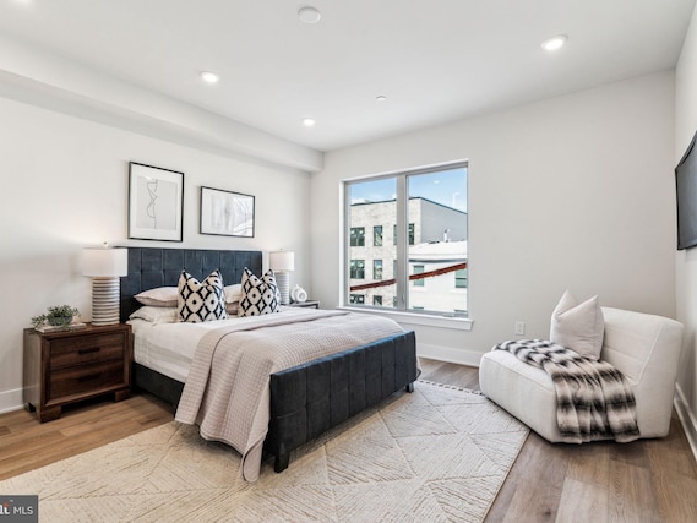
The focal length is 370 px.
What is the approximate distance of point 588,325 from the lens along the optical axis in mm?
2594

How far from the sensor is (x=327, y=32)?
98.7 inches

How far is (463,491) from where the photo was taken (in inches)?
71.3

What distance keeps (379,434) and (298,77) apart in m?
2.81

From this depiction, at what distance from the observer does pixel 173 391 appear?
2.67 metres

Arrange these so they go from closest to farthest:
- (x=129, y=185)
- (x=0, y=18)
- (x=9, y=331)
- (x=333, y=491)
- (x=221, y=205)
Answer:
(x=333, y=491) → (x=0, y=18) → (x=9, y=331) → (x=129, y=185) → (x=221, y=205)

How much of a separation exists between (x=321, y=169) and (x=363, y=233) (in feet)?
3.54

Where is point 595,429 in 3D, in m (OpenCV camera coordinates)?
(1.47, 1.00, 2.24)

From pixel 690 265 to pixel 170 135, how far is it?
14.4 feet

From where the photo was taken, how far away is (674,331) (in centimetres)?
227

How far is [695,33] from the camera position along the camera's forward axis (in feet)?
7.51

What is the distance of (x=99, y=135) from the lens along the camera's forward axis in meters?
3.22

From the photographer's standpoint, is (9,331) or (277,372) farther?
(9,331)

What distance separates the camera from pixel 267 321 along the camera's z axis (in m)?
2.89

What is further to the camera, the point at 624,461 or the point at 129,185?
the point at 129,185

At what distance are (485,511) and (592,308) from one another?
1.64m

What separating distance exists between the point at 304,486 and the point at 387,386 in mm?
1107

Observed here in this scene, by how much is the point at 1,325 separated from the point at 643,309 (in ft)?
16.3

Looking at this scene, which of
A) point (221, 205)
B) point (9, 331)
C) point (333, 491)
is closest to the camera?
point (333, 491)

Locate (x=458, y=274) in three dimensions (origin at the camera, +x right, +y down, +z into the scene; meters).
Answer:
(1.25, 0.15, 4.26)

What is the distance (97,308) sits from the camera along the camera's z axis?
297 centimetres

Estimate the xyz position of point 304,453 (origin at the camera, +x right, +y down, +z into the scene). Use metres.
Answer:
(-0.25, 1.10, 2.15)
